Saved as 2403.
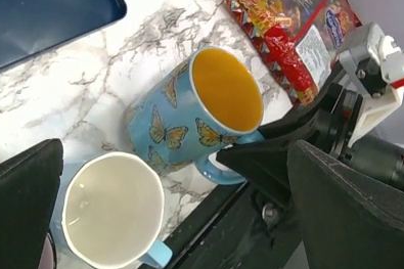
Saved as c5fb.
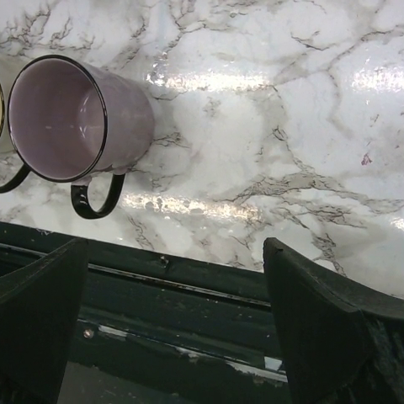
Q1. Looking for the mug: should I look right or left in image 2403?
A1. Left

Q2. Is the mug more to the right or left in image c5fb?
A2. Left

